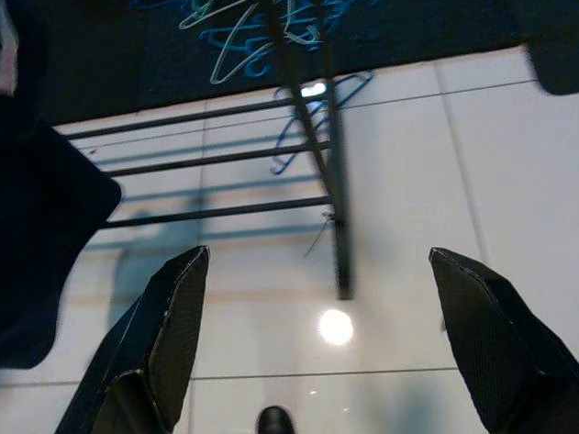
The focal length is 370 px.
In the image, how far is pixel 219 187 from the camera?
764 mm

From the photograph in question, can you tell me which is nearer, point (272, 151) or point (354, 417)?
point (354, 417)

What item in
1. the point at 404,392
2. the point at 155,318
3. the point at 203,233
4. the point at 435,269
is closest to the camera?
the point at 155,318

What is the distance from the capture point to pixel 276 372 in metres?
0.623

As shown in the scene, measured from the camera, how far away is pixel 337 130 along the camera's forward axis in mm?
755

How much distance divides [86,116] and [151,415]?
0.964 metres

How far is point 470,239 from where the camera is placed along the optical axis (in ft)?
2.110

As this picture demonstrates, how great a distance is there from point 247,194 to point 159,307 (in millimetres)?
672

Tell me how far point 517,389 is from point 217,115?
2.649 feet

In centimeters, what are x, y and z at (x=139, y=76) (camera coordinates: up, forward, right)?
(33.7, 88.6, -35.9)

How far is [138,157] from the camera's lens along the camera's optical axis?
0.820 metres

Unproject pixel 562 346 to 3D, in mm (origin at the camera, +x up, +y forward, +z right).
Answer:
(-25, 71, 52)

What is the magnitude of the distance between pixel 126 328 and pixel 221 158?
0.721 meters

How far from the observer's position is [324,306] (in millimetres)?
637

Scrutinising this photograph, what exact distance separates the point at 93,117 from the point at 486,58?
895 mm

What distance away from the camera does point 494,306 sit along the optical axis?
79 millimetres

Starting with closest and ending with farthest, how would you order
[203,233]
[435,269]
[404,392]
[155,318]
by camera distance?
[155,318] → [435,269] → [404,392] → [203,233]

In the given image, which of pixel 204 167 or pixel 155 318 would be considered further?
pixel 204 167

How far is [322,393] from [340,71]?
63.9 centimetres

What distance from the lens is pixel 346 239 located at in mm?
665

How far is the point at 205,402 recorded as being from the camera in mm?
628

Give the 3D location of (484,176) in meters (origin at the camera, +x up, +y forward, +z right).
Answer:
(0.075, 0.687, 0.364)

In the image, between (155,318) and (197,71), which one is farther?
(197,71)
